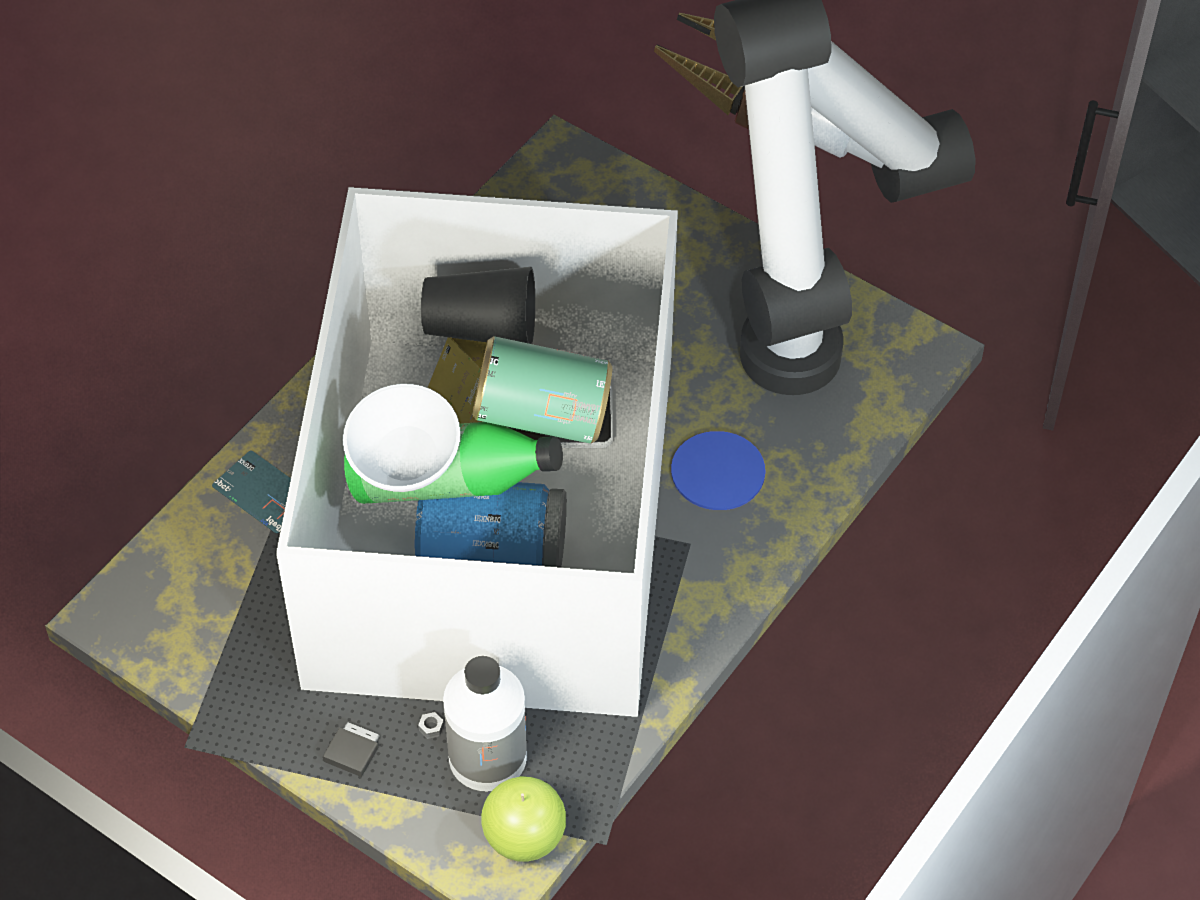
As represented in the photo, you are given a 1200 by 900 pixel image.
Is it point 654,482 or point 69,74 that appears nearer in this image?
point 654,482

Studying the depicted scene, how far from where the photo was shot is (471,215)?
2.332m

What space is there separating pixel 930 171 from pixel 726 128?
1.157 m

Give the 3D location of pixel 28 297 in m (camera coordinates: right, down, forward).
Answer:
(-0.773, -0.206, 3.460)

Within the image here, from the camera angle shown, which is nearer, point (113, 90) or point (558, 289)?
point (558, 289)

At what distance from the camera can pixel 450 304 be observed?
2329 millimetres

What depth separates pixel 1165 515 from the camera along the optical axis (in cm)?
213.6

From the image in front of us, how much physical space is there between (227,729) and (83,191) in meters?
1.509

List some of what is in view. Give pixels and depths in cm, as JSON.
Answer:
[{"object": "can", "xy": [542, 390], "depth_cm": 218.2}, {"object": "bowl", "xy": [401, 437], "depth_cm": 223.3}]

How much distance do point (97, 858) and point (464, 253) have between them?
72.5cm

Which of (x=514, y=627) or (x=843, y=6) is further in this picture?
(x=843, y=6)

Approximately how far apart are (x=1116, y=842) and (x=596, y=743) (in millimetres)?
983

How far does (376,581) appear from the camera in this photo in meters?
2.115

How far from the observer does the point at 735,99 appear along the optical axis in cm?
253.3

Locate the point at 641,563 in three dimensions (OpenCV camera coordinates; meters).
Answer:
(0.034, 0.093, 2.089)

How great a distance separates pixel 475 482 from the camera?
222.1cm

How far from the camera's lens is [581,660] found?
2.188 meters

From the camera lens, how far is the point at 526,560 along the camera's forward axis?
7.496ft
